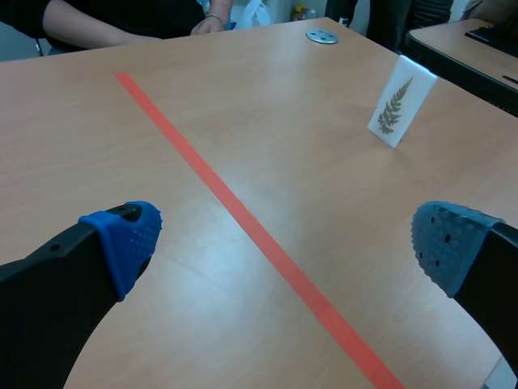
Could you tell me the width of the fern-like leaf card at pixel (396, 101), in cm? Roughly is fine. In reality, the fern-like leaf card at pixel (396, 101) is 6 cm wide.
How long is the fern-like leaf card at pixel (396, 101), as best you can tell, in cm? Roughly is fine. Lengthwise, the fern-like leaf card at pixel (396, 101) comes in at around 11 cm.
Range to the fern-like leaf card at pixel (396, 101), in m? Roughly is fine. In this image, the depth of the fern-like leaf card at pixel (396, 101) is roughly 0.45 m.
